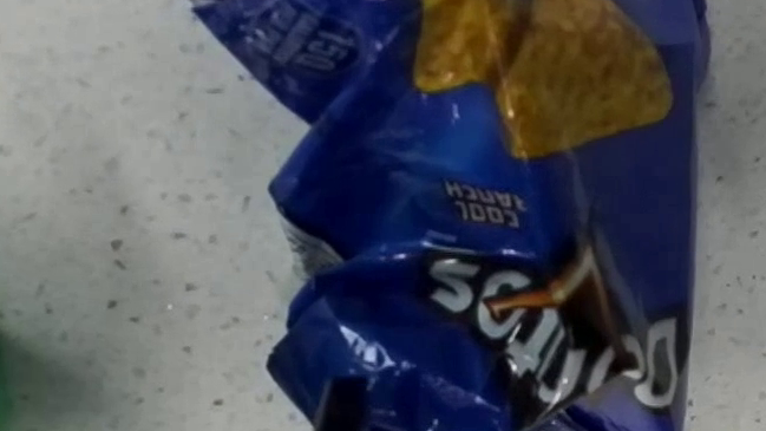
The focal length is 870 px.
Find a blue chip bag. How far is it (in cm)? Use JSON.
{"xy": [482, 56], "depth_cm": 14.2}
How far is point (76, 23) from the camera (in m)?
0.183
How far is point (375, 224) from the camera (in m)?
0.164
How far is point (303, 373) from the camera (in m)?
0.181
